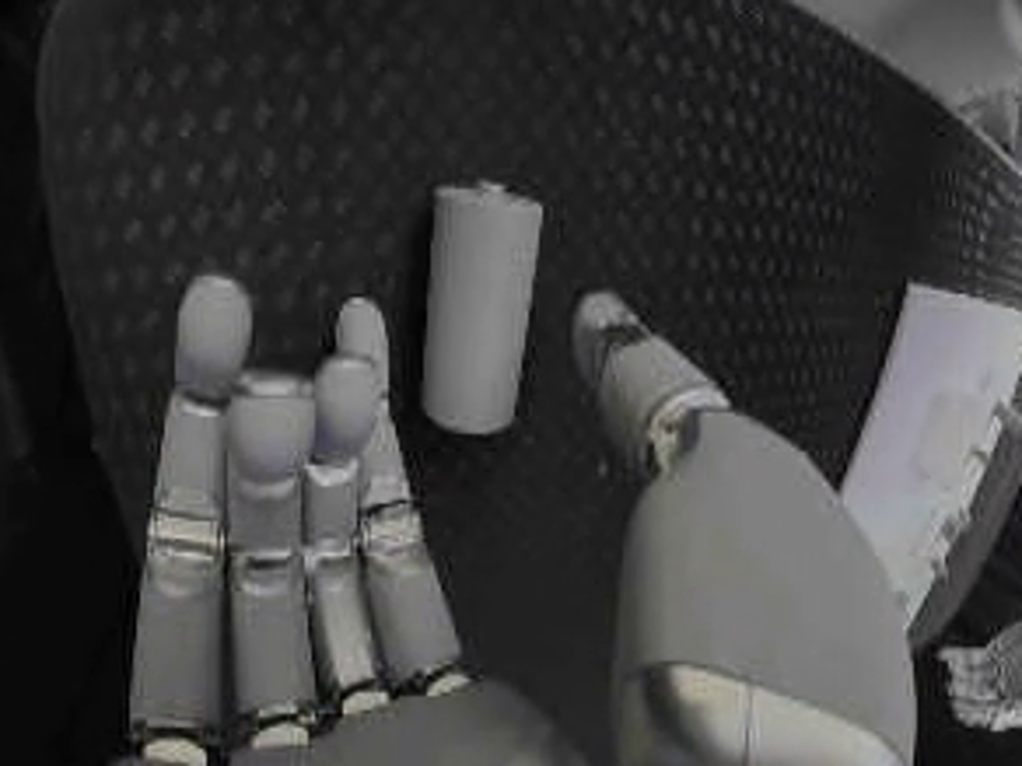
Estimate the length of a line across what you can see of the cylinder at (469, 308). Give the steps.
True span: about 2.9 cm
Endpoints: (427, 305), (525, 312)
Apparent span = sqrt((525 - 427)^2 + (312 - 305)^2) = 98 px
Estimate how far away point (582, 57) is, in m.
0.135
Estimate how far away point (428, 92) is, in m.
0.129
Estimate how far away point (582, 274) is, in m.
0.166
